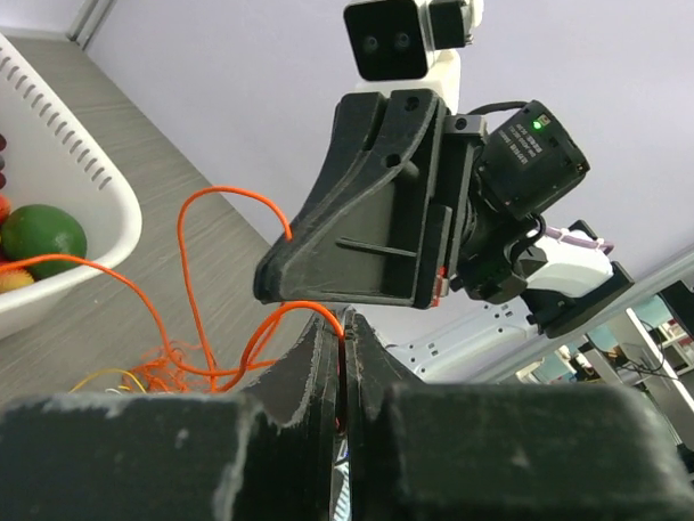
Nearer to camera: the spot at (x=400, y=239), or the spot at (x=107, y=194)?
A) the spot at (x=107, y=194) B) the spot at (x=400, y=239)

B) the spot at (x=400, y=239)

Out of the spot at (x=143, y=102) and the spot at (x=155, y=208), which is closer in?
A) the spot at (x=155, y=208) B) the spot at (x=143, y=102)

A) the spot at (x=155, y=208)

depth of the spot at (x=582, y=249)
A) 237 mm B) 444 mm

B) 444 mm

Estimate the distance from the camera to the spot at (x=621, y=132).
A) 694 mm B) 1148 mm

A) 694 mm

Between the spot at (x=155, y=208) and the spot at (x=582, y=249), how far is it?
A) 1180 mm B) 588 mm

B) 588 mm

